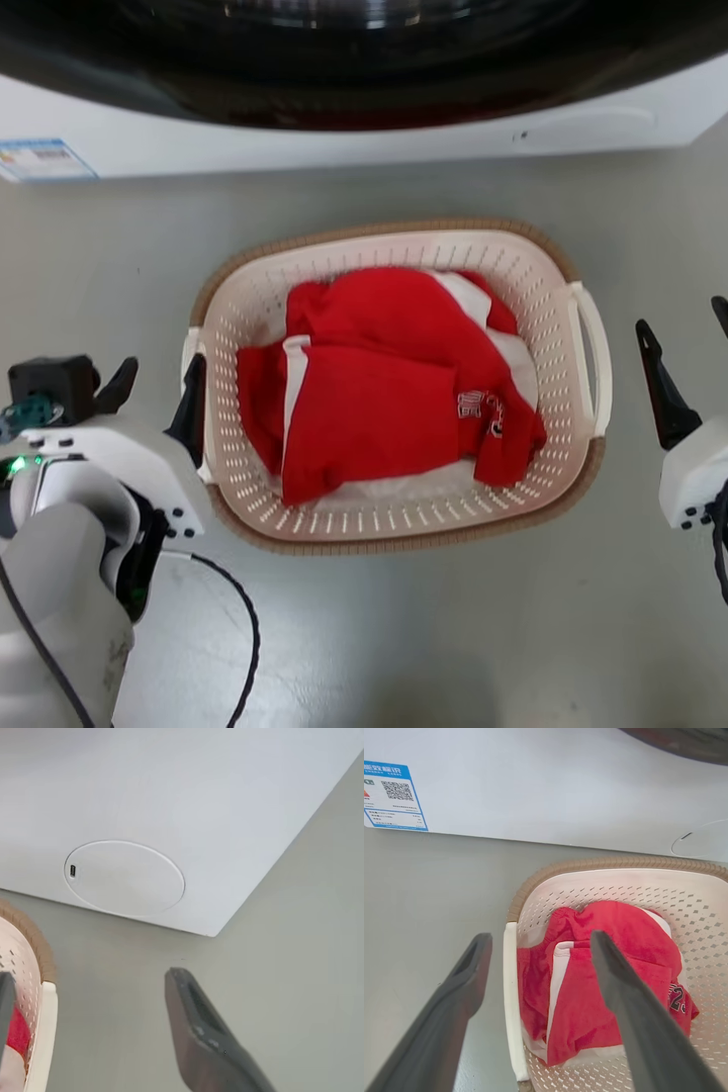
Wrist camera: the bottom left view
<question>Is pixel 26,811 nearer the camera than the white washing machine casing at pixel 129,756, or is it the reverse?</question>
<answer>the white washing machine casing at pixel 129,756</answer>
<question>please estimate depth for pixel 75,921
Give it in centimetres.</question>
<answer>39.0 centimeters</answer>
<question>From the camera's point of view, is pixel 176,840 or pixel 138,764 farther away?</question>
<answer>pixel 176,840</answer>
